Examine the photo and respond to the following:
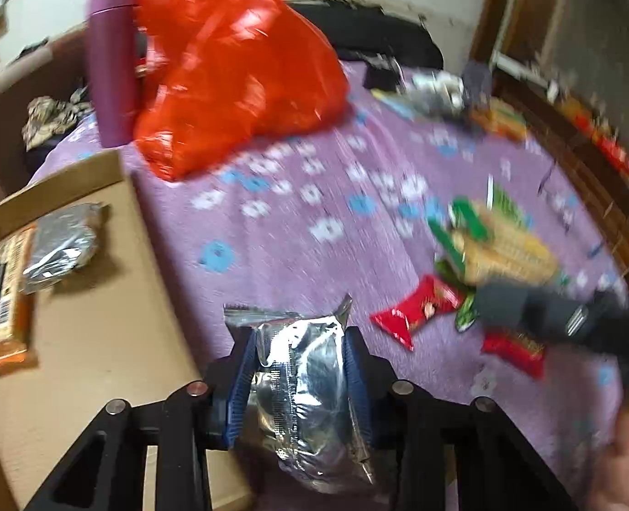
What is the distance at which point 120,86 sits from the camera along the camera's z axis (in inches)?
8.55

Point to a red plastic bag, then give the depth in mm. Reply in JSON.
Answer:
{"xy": [228, 72], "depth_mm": 203}

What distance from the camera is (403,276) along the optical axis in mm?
199

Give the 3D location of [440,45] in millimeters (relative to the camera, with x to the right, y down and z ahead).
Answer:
(778, -1263, 1212)

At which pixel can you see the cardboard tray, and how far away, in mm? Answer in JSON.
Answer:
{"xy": [87, 364], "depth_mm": 123}

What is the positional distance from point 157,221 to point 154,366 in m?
0.121

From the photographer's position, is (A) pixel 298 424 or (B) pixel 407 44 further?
(B) pixel 407 44

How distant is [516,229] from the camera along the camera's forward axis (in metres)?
0.159

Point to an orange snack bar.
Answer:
(2, 291)

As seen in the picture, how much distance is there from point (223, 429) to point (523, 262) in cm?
19.8

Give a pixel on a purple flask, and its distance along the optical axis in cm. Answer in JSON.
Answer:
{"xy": [112, 54], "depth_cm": 18.4}

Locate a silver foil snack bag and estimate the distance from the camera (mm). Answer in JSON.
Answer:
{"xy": [306, 401], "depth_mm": 103}

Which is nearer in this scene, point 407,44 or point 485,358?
point 485,358

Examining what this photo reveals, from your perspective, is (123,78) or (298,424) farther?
(123,78)

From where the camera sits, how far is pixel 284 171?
0.254 meters

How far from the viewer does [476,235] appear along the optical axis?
15.5 centimetres

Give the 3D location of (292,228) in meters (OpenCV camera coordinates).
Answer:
(-0.017, -0.021, 0.215)

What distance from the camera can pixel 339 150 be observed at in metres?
0.281

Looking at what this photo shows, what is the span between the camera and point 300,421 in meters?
0.099

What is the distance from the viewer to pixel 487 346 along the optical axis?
165mm

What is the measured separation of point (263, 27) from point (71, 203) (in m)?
0.247

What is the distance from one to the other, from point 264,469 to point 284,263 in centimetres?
13.4
